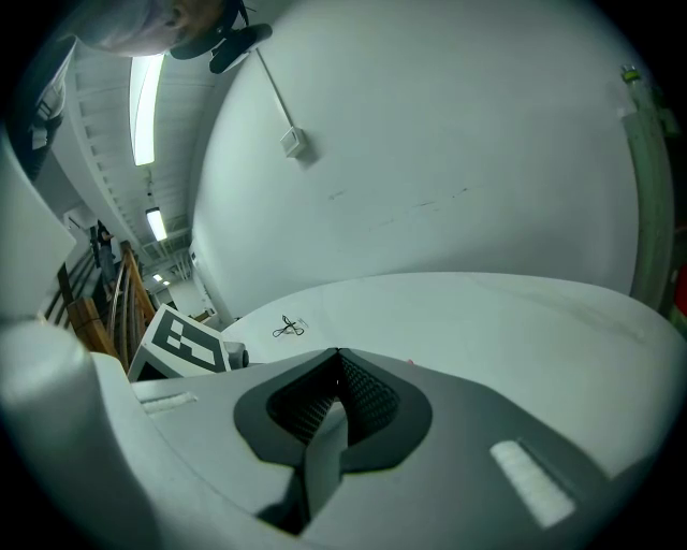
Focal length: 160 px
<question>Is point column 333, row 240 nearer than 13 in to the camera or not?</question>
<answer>No.</answer>
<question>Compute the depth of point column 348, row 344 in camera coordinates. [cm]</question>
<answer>Around 28.2 cm.</answer>
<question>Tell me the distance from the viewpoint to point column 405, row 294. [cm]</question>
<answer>That's 36.7 cm.</answer>
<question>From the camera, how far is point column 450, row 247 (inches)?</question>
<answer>The depth is 15.5 in.</answer>
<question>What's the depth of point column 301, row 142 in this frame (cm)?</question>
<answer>Roughly 47.3 cm.</answer>
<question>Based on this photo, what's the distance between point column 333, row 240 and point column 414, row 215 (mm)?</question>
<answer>roughly 310 mm</answer>
